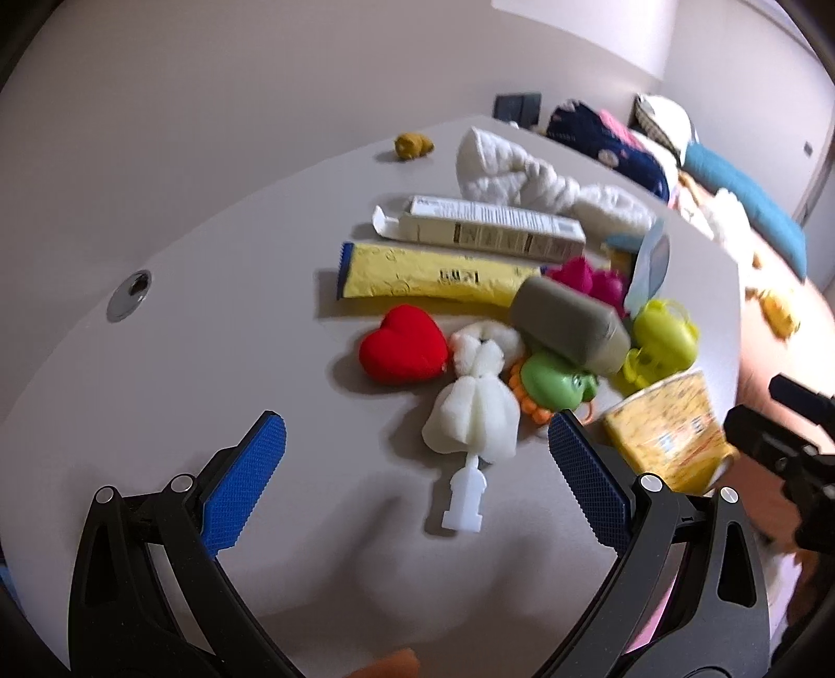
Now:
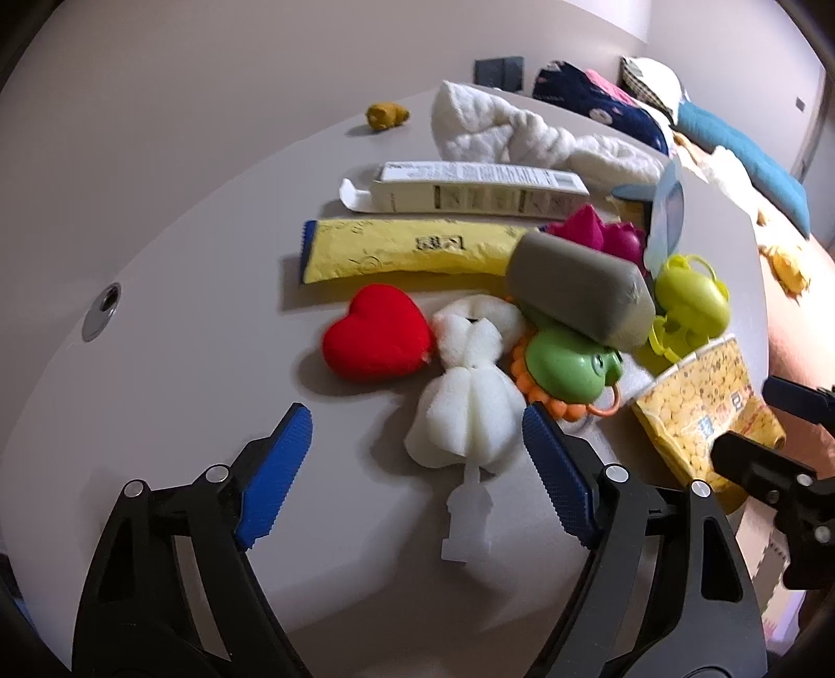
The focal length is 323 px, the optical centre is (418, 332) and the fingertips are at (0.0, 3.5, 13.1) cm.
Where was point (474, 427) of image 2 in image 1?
[475, 424]
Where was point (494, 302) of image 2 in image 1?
[500, 327]
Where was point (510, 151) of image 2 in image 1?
[522, 195]
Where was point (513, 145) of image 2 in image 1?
[525, 191]
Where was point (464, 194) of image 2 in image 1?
[480, 233]
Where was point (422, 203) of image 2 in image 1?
[443, 236]
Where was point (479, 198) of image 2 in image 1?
[492, 238]
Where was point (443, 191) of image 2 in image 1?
[463, 229]
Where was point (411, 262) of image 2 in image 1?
[434, 289]
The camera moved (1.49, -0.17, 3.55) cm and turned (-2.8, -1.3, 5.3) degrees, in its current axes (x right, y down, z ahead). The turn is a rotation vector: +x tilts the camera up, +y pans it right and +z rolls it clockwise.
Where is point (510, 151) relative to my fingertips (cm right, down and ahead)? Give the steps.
Same point in image 1: (522, 195)
Lens distortion: too large to triangulate
Depth ≈ 20.6 cm
Right of the camera ≈ 6.8 cm
Down from the camera ≈ -13.5 cm
Offset = (right, down, depth) − fingertips = (6.8, -13.5, 20.6) − (0.0, 3.5, 13.1) = (6.8, -17.0, 7.5) cm
Between the fingers? no
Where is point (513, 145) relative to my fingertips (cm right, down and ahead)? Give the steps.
Same point in image 1: (525, 191)
Lens distortion: too large to triangulate
Depth ≈ 20.2 cm
Right of the camera ≈ 7.0 cm
Down from the camera ≈ -13.8 cm
Offset = (right, down, depth) − fingertips = (7.0, -13.8, 20.2) − (0.0, 3.5, 13.1) = (7.0, -17.3, 7.1) cm
Between the fingers? no
